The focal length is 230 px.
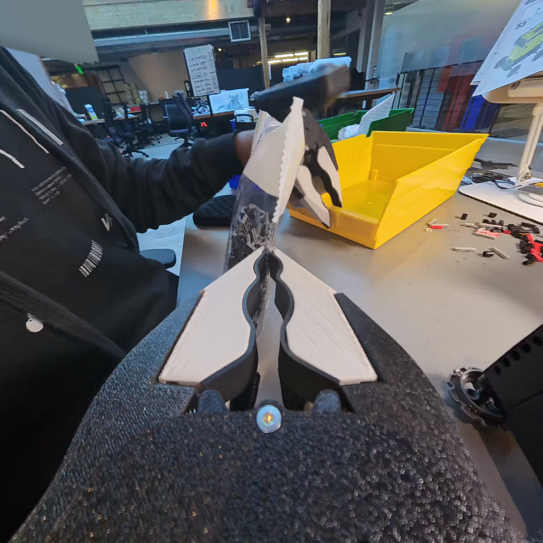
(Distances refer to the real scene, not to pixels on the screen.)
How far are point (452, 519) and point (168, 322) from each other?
84 millimetres

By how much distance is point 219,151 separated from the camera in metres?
0.345

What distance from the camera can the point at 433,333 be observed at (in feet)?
0.704

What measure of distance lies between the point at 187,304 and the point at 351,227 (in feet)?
0.946

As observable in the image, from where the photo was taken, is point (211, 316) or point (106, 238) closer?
point (211, 316)

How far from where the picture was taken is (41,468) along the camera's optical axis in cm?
15.2

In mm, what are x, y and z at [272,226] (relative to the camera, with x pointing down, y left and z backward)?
(-27, -1, -139)

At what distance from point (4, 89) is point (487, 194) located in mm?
676

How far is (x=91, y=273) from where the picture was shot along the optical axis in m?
0.207

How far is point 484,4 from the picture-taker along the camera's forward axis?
120.89 inches

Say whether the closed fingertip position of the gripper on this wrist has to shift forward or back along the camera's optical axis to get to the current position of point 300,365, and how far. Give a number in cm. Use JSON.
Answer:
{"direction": "back", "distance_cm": 8.4}

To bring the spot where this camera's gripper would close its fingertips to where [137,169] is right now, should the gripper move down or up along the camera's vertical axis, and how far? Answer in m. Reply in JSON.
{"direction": "up", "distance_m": 0.154}

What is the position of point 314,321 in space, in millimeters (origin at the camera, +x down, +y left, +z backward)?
(18, -15, -82)

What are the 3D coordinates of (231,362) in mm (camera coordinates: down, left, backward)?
(27, 12, -68)

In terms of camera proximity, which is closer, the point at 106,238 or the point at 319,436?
the point at 319,436

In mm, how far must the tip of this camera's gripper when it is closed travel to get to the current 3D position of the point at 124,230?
229

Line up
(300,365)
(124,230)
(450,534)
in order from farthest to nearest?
(124,230) → (300,365) → (450,534)

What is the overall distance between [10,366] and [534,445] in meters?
0.289

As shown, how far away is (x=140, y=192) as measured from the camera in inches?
14.78

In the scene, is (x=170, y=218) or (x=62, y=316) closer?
(x=62, y=316)

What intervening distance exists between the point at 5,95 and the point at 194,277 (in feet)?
0.793

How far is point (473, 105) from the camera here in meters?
3.570

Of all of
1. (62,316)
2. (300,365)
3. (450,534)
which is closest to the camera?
(450,534)

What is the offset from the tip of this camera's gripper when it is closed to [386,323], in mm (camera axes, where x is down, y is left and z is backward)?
(67, -115, -76)

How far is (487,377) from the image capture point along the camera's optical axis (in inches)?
5.44

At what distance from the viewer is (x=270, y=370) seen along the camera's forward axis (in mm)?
203

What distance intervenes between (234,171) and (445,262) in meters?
0.327
